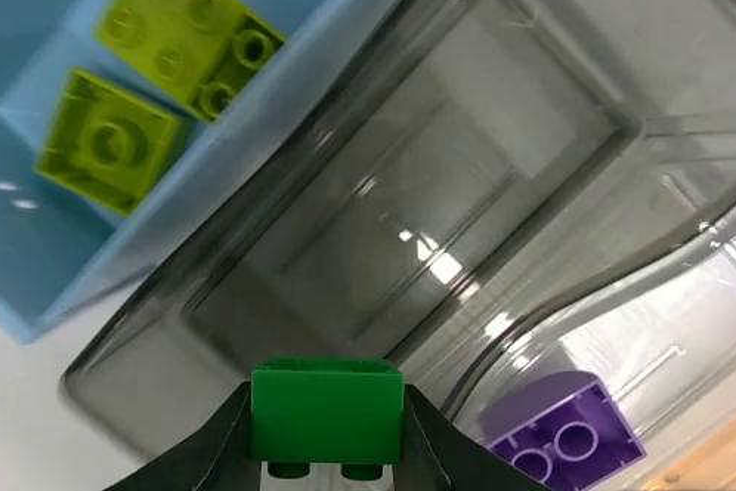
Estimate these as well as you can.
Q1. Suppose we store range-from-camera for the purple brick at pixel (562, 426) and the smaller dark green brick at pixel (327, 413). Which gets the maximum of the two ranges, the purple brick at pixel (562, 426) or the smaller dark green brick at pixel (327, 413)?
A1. the purple brick

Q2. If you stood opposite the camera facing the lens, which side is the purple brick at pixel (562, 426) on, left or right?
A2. left

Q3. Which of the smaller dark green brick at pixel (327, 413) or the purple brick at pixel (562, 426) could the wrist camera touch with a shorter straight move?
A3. the smaller dark green brick

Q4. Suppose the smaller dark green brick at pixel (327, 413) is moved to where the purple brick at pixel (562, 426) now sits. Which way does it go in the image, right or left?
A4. right

